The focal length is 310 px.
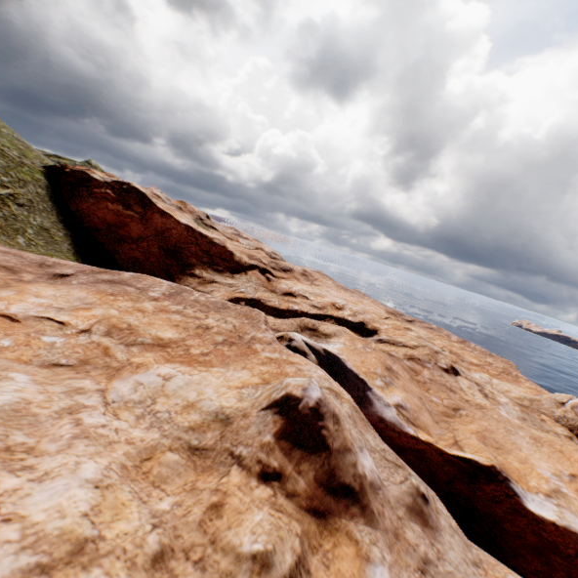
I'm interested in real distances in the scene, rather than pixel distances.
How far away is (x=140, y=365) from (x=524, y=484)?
22.1 m

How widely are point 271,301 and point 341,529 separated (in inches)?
1008

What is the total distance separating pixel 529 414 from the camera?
100ft

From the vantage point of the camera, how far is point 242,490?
10255 mm

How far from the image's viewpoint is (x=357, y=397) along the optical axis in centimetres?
1997

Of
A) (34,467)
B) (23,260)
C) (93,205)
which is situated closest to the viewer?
(34,467)

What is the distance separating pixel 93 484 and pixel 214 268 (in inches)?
1230

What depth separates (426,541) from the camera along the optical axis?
1148 cm

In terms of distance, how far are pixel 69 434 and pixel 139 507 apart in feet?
11.5

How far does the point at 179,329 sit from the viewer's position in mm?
19066

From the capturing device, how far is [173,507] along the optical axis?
30.3ft

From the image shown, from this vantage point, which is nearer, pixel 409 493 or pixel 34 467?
pixel 34 467

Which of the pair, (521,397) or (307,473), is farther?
(521,397)

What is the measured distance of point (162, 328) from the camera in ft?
61.4

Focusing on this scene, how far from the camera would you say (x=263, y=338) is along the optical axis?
20.4 metres

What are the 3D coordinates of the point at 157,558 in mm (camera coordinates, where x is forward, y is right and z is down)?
(7655, -3227, 6650)

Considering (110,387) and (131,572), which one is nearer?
(131,572)

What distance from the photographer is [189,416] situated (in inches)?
506

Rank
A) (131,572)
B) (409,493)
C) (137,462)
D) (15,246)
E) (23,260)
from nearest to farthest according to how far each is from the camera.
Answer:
(131,572) < (137,462) < (409,493) < (23,260) < (15,246)

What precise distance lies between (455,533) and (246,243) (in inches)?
2007

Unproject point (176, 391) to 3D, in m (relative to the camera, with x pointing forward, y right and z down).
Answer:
(14.22, -5.14, 4.68)

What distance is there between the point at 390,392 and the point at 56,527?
712 inches

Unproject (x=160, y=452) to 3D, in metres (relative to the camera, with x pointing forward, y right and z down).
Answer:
(11.10, -4.57, 5.85)
